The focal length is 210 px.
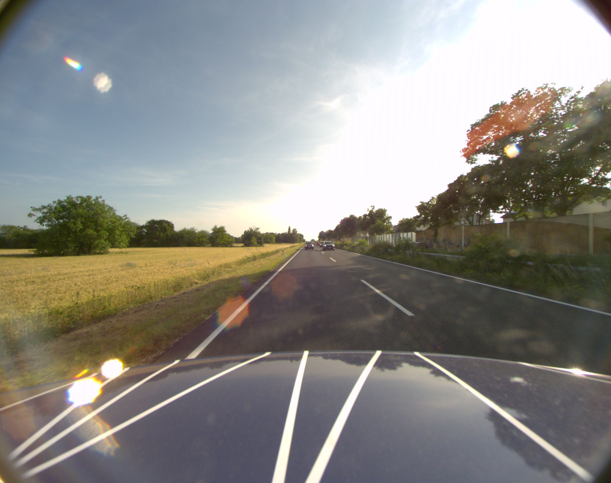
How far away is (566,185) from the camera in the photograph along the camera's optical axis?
2146 centimetres

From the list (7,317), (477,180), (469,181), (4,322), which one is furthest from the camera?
(469,181)

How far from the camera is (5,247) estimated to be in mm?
72648

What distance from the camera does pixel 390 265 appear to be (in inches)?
530

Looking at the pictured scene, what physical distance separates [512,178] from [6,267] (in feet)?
163

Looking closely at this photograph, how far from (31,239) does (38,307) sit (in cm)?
10768

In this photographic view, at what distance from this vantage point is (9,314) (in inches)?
243

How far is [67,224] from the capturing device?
31.7 metres

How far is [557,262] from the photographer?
6.30 m

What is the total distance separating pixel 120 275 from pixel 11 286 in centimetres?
400

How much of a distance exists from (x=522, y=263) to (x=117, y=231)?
48490mm

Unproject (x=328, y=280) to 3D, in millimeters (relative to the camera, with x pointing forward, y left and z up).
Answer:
(9326, -954, -1566)

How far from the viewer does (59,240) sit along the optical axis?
3420 cm

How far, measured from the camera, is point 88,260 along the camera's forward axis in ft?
80.6

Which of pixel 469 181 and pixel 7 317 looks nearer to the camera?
pixel 7 317

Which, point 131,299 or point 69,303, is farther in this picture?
point 131,299

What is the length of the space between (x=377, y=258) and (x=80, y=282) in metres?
19.8

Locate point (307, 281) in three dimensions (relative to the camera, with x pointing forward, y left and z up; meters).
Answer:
(8.87, -0.04, -1.57)

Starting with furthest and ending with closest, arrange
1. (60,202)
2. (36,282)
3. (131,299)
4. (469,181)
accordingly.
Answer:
(60,202), (469,181), (36,282), (131,299)

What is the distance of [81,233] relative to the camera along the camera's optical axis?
32.6m

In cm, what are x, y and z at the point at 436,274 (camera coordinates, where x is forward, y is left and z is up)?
(1004, -607, -144)

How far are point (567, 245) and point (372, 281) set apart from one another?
1840 centimetres
